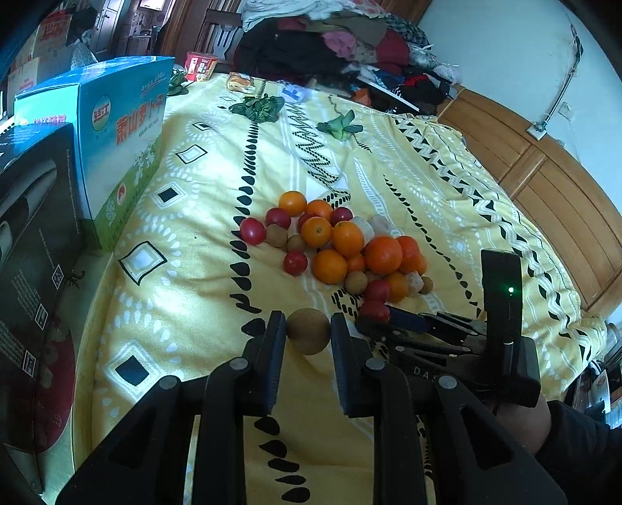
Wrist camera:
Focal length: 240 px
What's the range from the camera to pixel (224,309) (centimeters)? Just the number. 16.4
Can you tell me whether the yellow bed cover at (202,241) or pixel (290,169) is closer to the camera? yellow bed cover at (202,241)
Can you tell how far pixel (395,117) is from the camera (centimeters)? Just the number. 96.1
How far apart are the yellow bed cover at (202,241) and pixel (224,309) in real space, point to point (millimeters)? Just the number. 73
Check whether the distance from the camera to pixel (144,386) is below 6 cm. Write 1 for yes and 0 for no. 0
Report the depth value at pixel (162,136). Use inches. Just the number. 11.5
